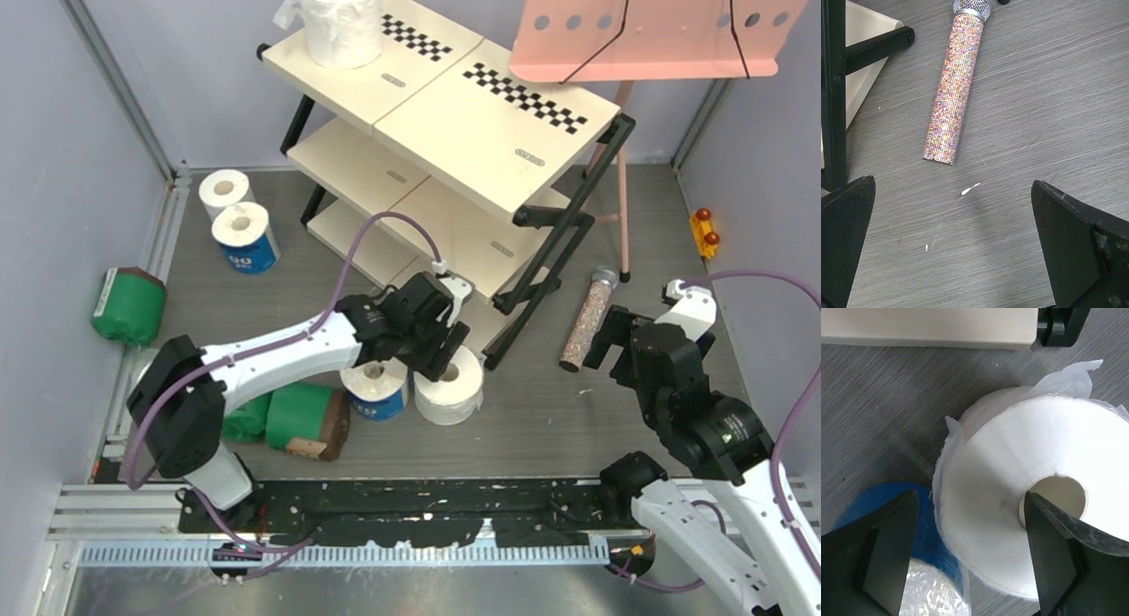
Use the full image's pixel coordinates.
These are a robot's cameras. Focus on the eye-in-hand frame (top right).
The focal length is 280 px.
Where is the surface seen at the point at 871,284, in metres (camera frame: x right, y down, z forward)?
(-0.129, 0.163, 0.335)

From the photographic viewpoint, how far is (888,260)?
1.110 feet

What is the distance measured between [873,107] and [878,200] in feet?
0.41

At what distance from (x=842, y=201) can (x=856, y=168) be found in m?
0.27

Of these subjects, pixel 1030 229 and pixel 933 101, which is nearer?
pixel 1030 229

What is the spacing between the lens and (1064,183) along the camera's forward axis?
1.108ft

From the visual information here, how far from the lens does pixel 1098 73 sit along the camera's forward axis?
0.35m

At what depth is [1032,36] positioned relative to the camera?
1.206ft

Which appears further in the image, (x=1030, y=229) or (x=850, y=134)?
(x=850, y=134)

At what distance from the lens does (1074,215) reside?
9.8 centimetres

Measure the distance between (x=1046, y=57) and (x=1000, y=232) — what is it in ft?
0.74

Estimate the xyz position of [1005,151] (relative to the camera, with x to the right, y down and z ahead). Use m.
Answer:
(0.037, -0.004, 0.348)

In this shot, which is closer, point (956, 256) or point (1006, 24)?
point (956, 256)

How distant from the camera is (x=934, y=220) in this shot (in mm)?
343

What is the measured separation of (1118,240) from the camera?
0.242 ft

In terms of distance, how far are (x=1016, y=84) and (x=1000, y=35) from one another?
73 mm

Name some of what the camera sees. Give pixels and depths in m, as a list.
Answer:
- black shelf leg [831,83]: 0.247 m

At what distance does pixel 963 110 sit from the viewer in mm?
340
